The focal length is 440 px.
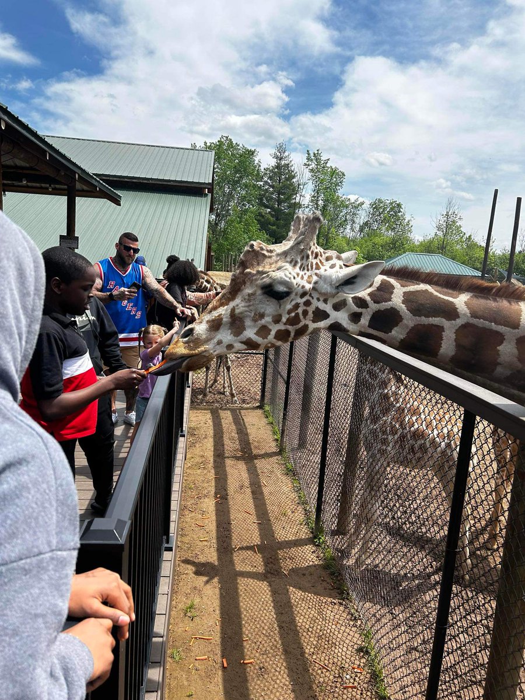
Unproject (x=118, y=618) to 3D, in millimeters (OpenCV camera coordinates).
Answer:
(-338, 629, 1043)

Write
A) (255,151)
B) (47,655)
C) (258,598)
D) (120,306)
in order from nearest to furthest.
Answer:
(47,655) < (258,598) < (120,306) < (255,151)

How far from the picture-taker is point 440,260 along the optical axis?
41688mm

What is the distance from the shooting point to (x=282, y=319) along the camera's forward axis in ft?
11.5

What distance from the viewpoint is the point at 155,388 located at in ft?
9.21

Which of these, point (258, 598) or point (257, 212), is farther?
point (257, 212)

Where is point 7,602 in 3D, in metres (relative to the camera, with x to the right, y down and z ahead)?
(-0.37, 0.37, 0.65)

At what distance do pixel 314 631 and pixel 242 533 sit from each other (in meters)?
1.29

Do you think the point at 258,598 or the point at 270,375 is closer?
the point at 258,598

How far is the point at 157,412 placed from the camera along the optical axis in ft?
7.70

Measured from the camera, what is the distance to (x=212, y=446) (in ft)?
20.6

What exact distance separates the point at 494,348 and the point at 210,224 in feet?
165

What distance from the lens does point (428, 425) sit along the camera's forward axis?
300 cm

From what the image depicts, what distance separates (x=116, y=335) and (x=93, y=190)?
236 inches

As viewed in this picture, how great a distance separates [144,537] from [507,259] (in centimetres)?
6872

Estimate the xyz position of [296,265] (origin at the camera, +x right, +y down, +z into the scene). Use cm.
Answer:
(27, -66, 347)

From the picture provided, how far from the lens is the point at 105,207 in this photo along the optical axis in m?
17.6

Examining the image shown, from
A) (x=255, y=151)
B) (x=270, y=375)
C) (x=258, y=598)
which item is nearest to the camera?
(x=258, y=598)

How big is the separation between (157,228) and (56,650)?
17207 mm

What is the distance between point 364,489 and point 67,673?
3.13 meters

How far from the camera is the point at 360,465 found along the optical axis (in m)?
3.79

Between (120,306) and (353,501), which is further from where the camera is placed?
(120,306)

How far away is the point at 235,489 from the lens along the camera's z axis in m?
5.19
